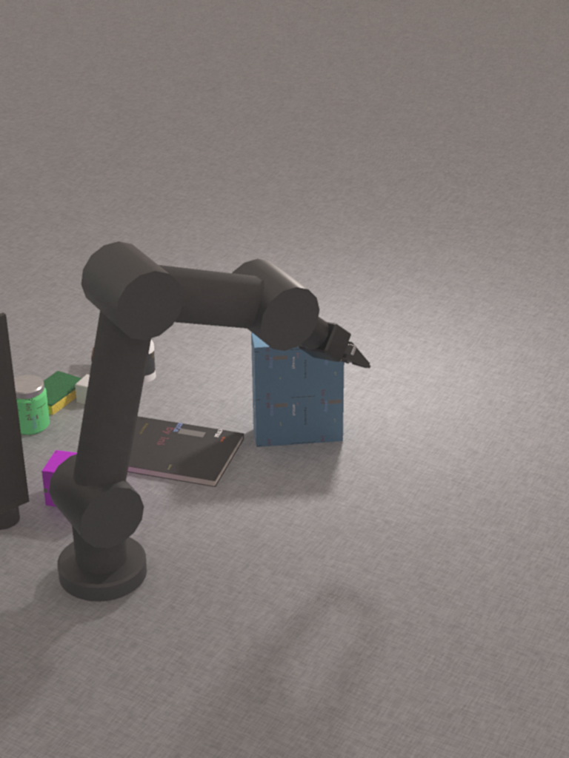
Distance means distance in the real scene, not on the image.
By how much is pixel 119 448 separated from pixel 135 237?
52.49 inches

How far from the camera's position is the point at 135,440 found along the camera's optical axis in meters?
2.600

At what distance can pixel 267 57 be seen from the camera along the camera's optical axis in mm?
4548

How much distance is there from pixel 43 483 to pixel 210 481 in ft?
0.960

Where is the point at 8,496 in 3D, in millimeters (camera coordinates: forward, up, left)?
(2198, -183, 431)

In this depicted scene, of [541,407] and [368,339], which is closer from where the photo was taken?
[541,407]

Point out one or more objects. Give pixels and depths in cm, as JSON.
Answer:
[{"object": "book", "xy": [182, 451], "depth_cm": 256.9}]

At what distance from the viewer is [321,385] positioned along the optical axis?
254.8 centimetres

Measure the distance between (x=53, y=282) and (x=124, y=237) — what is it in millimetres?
273

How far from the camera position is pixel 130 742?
6.452 feet

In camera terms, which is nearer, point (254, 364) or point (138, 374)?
point (138, 374)

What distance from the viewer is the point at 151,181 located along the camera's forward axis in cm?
367.9

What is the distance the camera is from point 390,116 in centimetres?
407.6

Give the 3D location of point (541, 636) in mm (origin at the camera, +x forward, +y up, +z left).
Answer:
(2148, -394, -393)

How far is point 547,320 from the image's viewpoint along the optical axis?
118.52 inches

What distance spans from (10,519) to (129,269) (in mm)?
596

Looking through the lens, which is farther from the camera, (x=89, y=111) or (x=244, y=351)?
(x=89, y=111)

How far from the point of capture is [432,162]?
377.5cm
